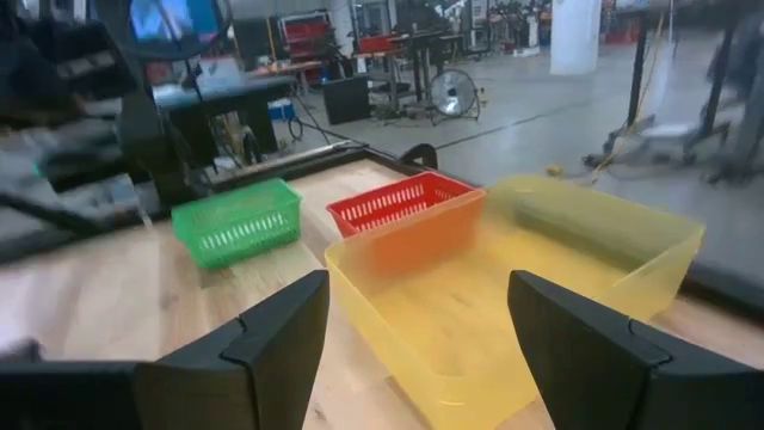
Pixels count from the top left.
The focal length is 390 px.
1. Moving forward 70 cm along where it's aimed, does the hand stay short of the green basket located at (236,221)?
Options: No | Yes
No
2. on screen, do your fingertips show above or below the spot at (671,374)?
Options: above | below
above
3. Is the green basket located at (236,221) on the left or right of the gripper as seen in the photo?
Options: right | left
left
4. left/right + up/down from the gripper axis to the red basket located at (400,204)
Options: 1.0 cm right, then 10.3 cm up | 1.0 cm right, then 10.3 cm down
1.0 cm right, then 10.3 cm down
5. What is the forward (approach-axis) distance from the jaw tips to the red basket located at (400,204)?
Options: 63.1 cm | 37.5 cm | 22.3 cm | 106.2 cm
37.5 cm
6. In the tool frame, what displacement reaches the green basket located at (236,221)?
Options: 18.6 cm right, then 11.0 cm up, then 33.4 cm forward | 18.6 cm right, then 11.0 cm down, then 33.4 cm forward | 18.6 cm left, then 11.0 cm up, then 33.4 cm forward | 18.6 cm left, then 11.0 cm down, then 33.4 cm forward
18.6 cm left, then 11.0 cm down, then 33.4 cm forward
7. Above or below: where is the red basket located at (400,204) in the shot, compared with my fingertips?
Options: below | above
above
